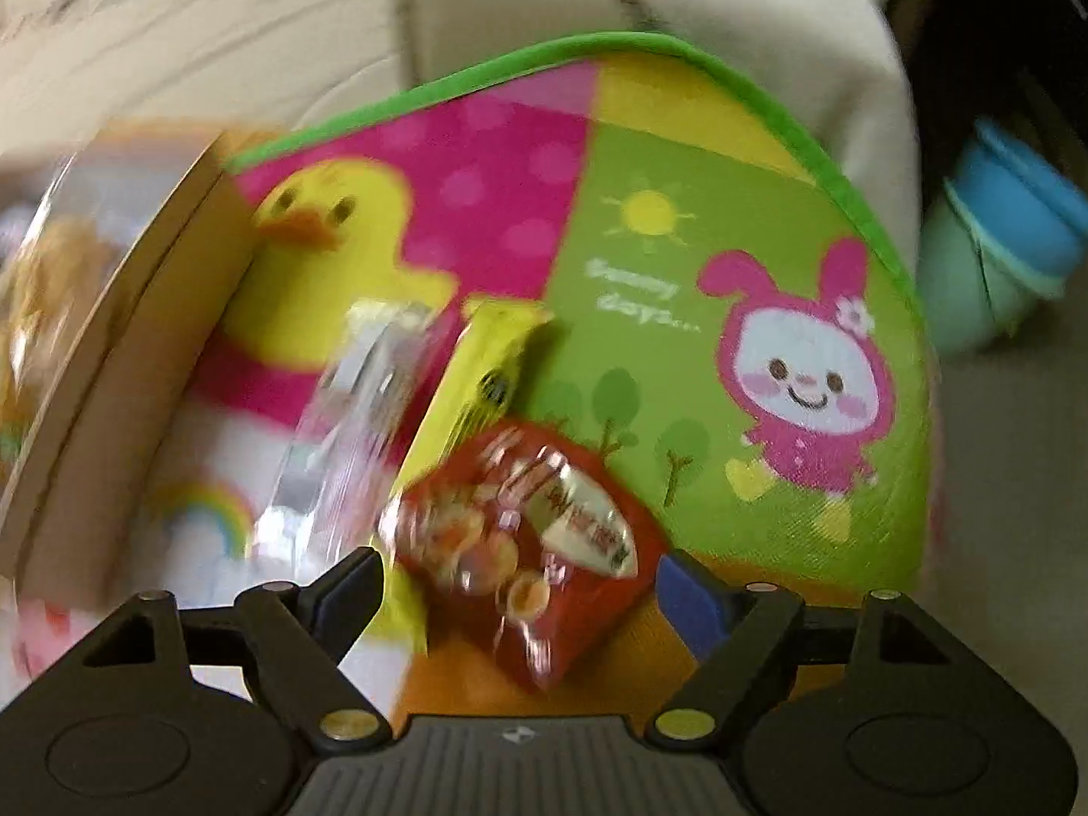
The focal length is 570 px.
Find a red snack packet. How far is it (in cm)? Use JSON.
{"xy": [520, 535], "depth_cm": 16.2}
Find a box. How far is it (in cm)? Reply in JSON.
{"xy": [53, 532], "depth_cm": 14.3}
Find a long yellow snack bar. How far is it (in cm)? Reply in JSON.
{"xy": [478, 384], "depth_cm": 18.5}
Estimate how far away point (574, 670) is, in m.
0.161
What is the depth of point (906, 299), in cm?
21.3
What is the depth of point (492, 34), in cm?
21.9
